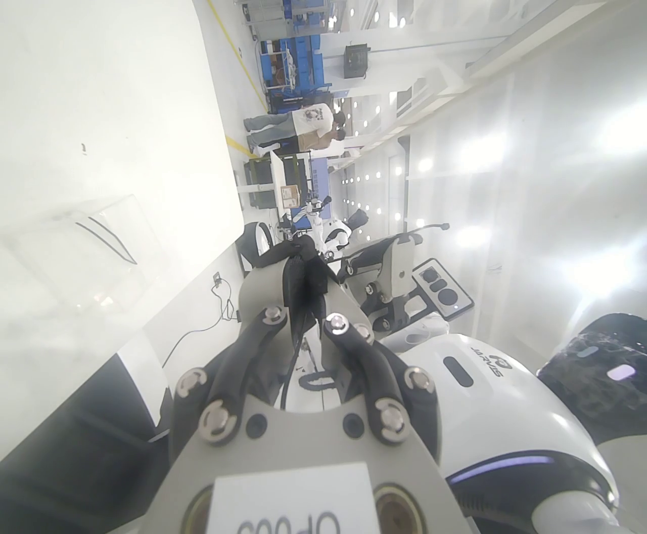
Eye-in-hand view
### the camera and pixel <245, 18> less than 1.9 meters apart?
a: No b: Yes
a: No

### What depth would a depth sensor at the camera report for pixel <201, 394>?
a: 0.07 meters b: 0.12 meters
a: 0.07 meters

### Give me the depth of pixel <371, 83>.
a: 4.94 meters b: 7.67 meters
a: 4.94 meters

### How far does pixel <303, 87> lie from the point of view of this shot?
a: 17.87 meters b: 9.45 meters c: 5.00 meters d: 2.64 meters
c: 5.00 meters

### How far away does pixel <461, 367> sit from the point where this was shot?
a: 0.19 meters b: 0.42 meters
b: 0.42 meters

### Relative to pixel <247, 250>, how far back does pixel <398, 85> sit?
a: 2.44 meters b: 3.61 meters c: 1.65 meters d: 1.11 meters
a: 2.44 meters

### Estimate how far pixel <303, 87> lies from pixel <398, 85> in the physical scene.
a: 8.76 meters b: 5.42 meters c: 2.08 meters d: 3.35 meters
c: 2.08 meters

